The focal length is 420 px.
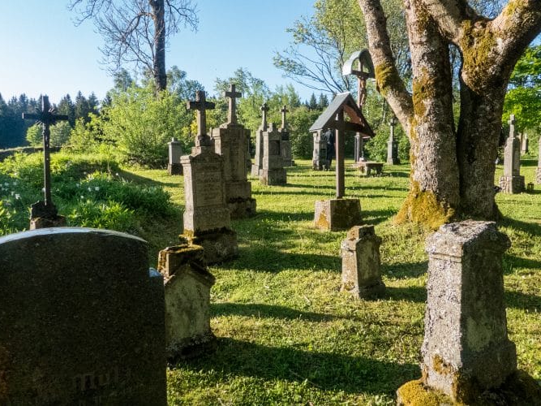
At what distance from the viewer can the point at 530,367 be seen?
3.53 m

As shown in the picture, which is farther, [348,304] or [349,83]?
[349,83]

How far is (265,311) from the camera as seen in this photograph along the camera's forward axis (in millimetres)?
4891

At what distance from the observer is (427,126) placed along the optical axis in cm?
699

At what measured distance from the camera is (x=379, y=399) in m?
3.16

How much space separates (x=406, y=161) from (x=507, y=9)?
21790 millimetres

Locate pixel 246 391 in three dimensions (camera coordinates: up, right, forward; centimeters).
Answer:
(-148, -19, 331)

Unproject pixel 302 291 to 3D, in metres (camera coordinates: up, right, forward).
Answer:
(-1.16, 0.42, 5.51)

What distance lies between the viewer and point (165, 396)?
2.59m

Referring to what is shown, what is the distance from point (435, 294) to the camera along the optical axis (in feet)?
8.58

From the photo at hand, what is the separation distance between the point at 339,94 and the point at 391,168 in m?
14.1

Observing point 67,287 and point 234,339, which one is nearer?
point 67,287

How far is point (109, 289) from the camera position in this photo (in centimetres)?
237

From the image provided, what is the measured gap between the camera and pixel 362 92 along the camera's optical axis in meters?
9.77

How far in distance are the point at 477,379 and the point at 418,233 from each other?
4.73 metres

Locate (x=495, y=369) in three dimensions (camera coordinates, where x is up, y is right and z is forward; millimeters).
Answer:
(-1036, 1408, 2630)

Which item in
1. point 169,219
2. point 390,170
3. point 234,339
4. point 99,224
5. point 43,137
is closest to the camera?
point 234,339

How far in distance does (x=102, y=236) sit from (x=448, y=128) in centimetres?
621

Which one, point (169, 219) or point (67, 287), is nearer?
point (67, 287)

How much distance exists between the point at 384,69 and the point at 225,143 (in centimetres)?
427

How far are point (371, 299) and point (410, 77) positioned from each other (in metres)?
29.0

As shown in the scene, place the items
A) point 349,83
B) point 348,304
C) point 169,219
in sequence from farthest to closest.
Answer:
point 349,83
point 169,219
point 348,304

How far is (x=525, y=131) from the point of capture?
113ft
